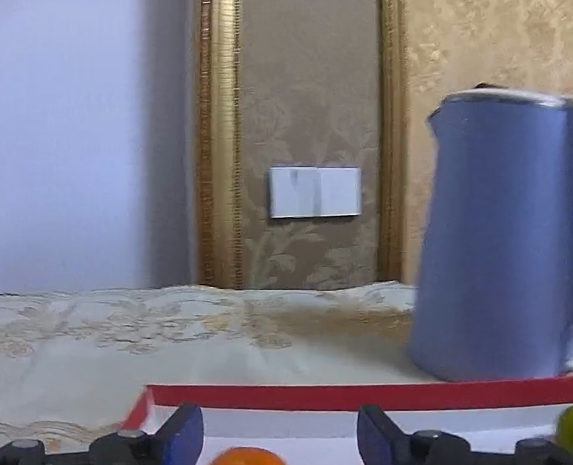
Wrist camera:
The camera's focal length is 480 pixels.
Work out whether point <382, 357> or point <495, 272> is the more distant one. Point <382, 357>
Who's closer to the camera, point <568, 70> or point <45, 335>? Point <45, 335>
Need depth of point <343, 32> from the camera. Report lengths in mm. 867 mm
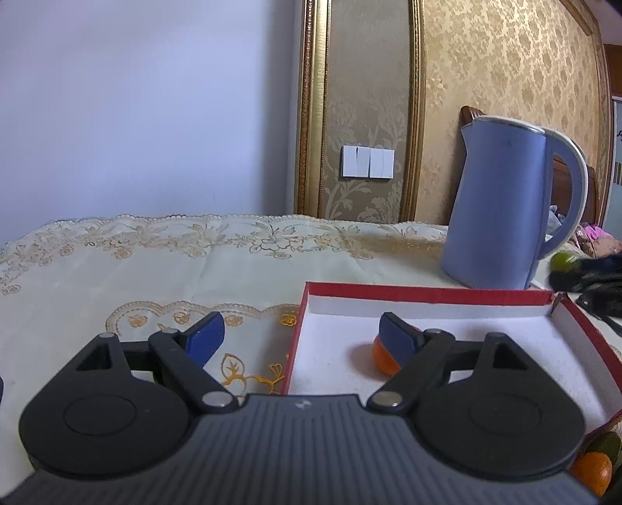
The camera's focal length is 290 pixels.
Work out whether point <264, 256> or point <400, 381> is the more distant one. Point <264, 256>
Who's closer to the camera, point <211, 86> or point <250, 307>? Point <250, 307>
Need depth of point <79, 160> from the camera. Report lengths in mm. 656 mm
